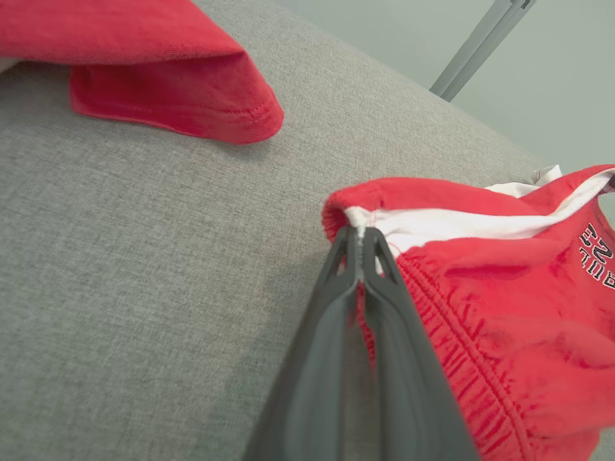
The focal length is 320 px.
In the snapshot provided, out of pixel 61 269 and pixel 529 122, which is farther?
pixel 529 122

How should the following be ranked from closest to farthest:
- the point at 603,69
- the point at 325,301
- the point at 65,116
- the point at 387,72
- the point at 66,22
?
the point at 325,301, the point at 66,22, the point at 65,116, the point at 387,72, the point at 603,69

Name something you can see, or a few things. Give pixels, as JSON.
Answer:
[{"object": "garment", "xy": [514, 308]}]

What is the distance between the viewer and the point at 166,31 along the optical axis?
11.4 centimetres

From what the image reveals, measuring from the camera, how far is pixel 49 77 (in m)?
0.144

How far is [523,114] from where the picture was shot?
25.04 inches

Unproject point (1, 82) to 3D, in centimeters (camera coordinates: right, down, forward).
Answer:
(-12.6, -6.1, 13.5)

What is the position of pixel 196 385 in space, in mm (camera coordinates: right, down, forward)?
(-37, 52, 110)

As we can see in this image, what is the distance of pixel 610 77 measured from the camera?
538 mm

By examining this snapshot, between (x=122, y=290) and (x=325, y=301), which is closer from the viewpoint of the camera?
(x=325, y=301)

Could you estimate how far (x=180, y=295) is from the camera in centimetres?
12.1

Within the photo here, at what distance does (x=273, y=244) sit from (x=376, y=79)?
221 millimetres

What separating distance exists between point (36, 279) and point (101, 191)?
0.038m

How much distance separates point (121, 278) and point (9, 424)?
4.8 centimetres

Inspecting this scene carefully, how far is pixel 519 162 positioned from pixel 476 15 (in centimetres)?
36.9

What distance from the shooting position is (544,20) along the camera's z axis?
494 mm

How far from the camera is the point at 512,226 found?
173 millimetres

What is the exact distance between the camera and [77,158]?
0.132 metres
